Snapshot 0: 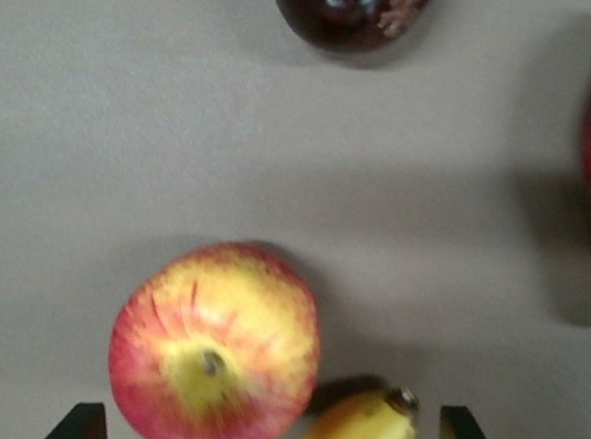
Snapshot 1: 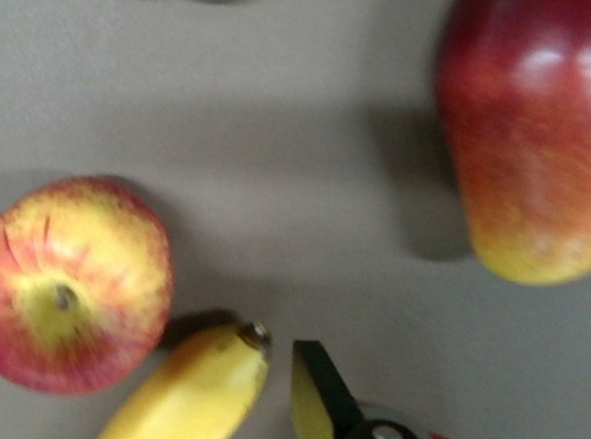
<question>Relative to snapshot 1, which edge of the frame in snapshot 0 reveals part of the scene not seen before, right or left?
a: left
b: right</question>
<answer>a</answer>
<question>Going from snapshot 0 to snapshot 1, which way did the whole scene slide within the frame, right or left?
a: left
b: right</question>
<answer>a</answer>
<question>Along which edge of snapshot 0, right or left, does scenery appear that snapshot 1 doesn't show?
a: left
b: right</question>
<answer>a</answer>
